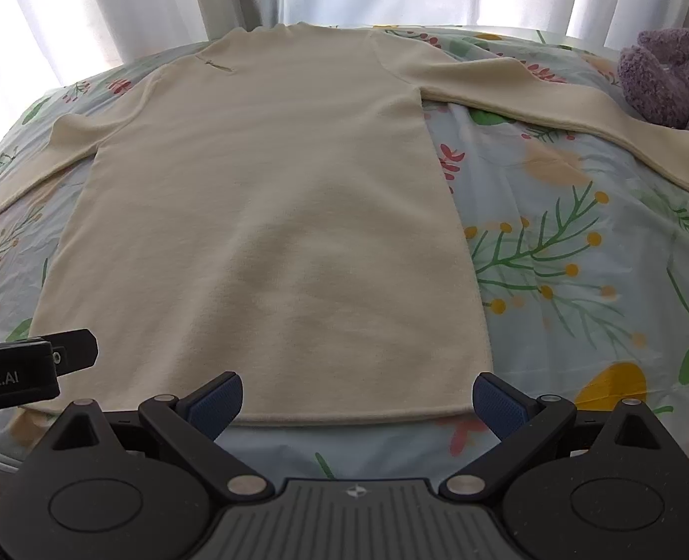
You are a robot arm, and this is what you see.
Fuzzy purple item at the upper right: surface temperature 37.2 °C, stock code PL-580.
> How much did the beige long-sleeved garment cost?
The photo doesn't show what the beige garment cost, so I can't tell.
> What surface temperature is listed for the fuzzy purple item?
The listed surface temperature is 37.2 °C.
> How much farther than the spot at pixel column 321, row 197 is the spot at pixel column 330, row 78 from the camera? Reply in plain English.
It's 0.101 m deeper.
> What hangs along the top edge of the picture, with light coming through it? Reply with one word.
Curtains
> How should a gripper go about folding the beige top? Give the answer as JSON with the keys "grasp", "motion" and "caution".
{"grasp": "pinch the fabric lightly at a sleeve end or a hem corner", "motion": "fold the sleeves in over the body, then bring the hem up towards the neck", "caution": "avoid catching the sheet underneath"}
